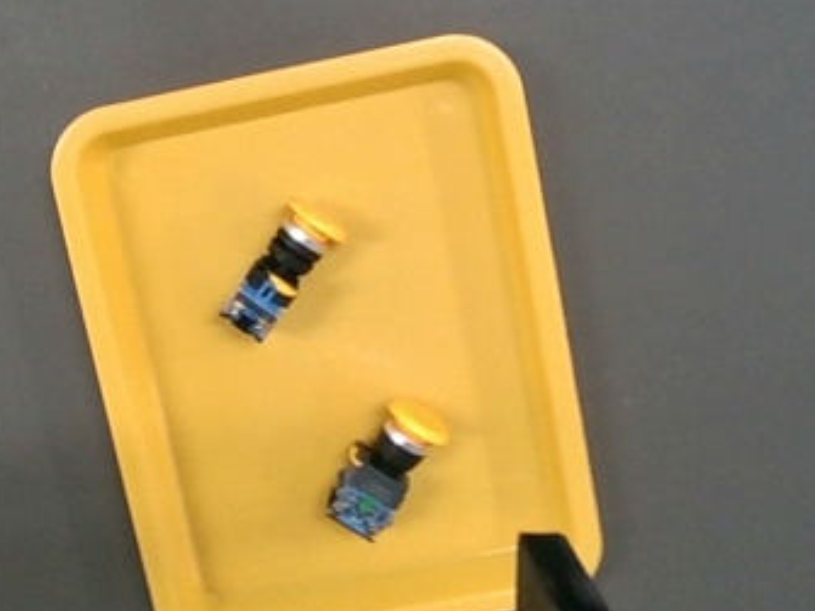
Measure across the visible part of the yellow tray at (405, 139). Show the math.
Real size ≈ 26.4 cm
Edges: (105, 400), (560, 305)
Size in the image = √((560 - 105)² + (400 - 305)²) = 465 px
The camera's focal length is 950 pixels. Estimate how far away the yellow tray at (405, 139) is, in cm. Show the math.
Depth = focal length × real size / size in the image = 950 × 26.4 / 465 = 53.9 cm
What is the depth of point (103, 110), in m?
0.522
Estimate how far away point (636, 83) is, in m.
0.536
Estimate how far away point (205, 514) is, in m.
0.579
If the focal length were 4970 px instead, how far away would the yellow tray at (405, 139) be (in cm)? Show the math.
Depth = focal length × real size / size in the image = 4970 × 26.4 / 465 = 282.2 cm
